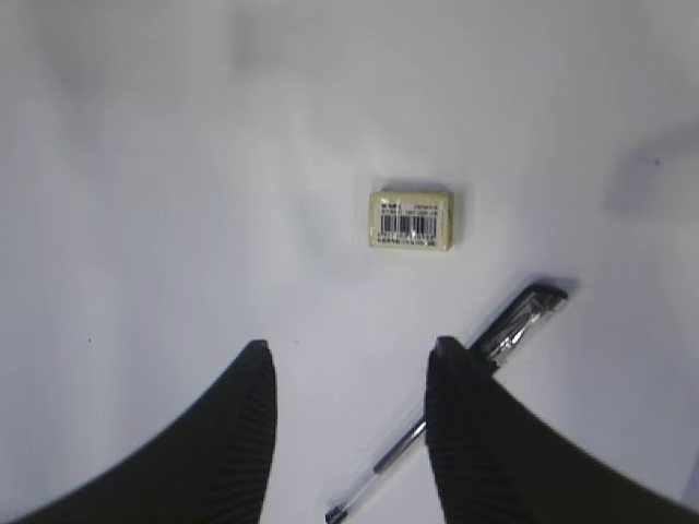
How much distance separates the camera from pixel (331, 430)? No need to be exact. Say it as you would aloud. Answer: Ten inches.
How much distance separates the camera from pixel (496, 483)? No need to be exact. Say it as you would aloud. Answer: Three inches.
How much distance separates the camera from pixel (305, 345)? No need to be exact. Say it as you would aloud. Answer: Ten inches.
How much distance separates the camera from pixel (174, 55)? No need to be exact. Say it as you would aloud. Answer: Ten inches.
How much distance separates the camera from pixel (170, 344)? No need to be exact. Say it as you would aloud. Answer: Eleven inches.
